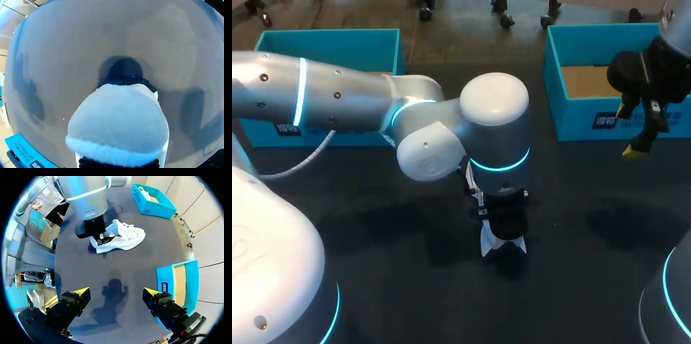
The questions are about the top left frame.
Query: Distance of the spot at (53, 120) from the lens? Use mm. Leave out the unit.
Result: 171
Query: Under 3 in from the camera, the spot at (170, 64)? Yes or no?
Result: no
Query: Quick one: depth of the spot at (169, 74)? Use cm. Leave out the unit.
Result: 12.4
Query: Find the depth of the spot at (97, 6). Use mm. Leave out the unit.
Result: 145
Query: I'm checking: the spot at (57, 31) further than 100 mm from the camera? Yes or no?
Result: yes
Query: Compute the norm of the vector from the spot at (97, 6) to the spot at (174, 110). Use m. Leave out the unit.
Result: 0.253
